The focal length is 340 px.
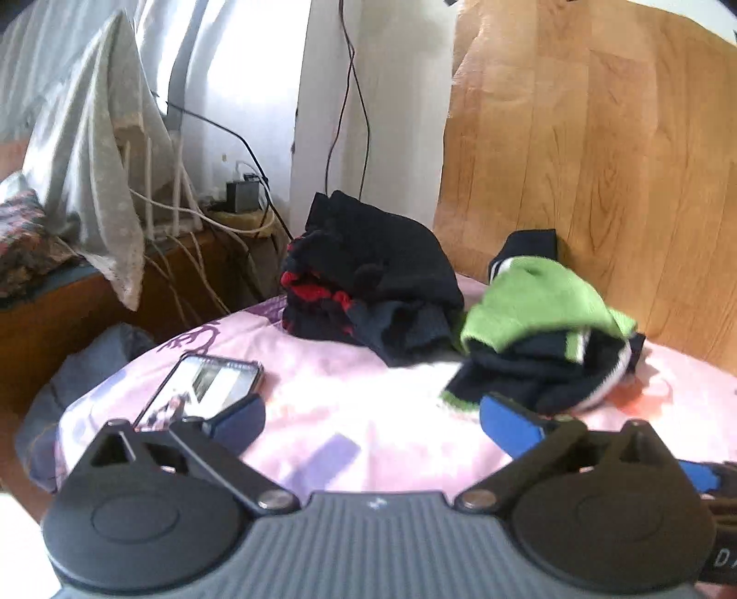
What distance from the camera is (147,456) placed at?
0.067 metres

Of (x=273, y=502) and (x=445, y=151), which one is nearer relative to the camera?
(x=273, y=502)

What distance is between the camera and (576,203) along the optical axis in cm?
43.3

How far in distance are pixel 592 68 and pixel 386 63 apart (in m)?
0.396

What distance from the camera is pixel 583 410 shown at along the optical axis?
233 millimetres

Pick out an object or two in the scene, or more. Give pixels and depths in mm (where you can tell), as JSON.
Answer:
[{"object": "phone", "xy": [207, 387], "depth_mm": 201}, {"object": "pink bed sheet", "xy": [350, 396], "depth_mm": 223}, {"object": "wooden headboard", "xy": [599, 161], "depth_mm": 390}, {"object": "draped grey cloth", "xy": [102, 152]}, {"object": "charger", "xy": [242, 196], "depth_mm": 528}]

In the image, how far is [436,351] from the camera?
0.273m

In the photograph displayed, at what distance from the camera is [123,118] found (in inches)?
11.81

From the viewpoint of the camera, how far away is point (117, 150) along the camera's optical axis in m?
0.300

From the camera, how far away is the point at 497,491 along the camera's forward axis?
0.204 ft

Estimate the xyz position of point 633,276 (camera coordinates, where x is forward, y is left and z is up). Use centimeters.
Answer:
(40.7, -38.0, 6.1)

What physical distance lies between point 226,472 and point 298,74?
67.4 centimetres

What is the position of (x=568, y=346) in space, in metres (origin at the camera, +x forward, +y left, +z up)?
(0.222, -0.138, -0.021)

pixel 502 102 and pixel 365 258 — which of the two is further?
pixel 502 102

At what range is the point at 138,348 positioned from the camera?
13.08 inches

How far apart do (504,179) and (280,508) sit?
557mm

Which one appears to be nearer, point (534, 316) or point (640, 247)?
point (534, 316)

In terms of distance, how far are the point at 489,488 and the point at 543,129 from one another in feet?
1.773
